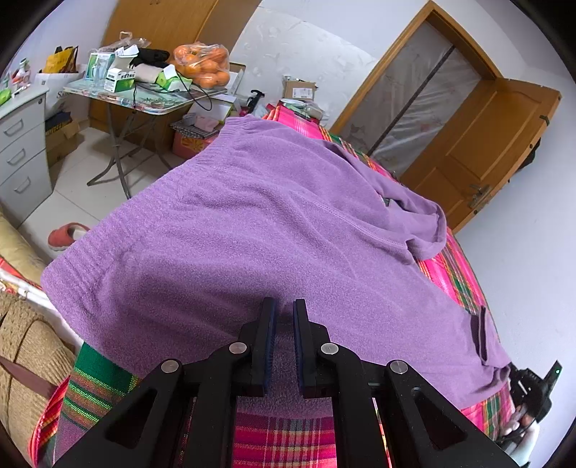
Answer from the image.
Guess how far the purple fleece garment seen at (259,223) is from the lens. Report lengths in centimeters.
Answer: approximately 15.1cm
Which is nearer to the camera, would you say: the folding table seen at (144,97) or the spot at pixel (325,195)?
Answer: the spot at pixel (325,195)
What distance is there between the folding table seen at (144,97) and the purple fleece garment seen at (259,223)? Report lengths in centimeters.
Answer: approximately 70.7cm
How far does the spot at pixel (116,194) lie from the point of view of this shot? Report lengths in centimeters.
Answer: approximately 85.2cm
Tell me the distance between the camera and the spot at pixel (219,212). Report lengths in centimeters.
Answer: approximately 14.1cm
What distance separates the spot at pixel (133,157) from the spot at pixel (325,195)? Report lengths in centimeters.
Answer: approximately 137.1cm
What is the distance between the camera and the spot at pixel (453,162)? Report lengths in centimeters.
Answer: approximately 117.7cm
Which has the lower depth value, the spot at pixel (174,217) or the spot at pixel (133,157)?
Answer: the spot at pixel (174,217)
